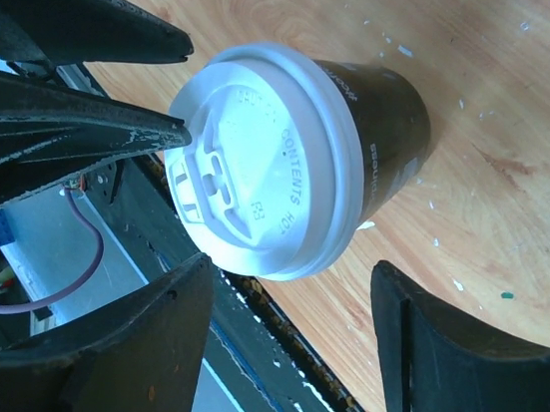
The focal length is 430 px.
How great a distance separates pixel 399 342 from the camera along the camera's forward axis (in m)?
0.094

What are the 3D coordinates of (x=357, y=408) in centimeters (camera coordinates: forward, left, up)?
(32.9, -6.6, -15.9)

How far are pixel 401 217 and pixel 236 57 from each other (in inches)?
5.29

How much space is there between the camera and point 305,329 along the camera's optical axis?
327 mm

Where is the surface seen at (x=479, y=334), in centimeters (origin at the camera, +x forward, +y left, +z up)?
(7.7, -3.8, -2.4)

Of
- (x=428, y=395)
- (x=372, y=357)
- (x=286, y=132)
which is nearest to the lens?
(x=428, y=395)

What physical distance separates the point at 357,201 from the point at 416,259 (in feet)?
0.379

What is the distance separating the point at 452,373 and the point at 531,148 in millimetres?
157

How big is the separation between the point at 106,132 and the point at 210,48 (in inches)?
6.91

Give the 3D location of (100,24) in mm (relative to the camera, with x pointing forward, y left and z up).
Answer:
(155, 61, 64)

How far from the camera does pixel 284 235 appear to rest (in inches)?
5.71

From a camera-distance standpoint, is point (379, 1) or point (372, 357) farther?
point (372, 357)

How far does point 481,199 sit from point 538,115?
0.153 ft

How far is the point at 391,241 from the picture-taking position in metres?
0.246

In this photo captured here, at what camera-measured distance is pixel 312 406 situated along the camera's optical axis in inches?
13.86

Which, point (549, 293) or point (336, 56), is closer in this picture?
point (549, 293)

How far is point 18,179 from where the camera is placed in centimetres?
16.2

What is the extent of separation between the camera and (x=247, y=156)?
0.150m

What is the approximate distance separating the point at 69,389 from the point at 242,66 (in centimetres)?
10.7

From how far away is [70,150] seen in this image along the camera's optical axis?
158 mm

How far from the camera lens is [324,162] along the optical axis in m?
0.134

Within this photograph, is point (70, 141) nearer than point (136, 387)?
No

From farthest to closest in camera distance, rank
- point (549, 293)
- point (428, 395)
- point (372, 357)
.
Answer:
point (372, 357) > point (549, 293) > point (428, 395)
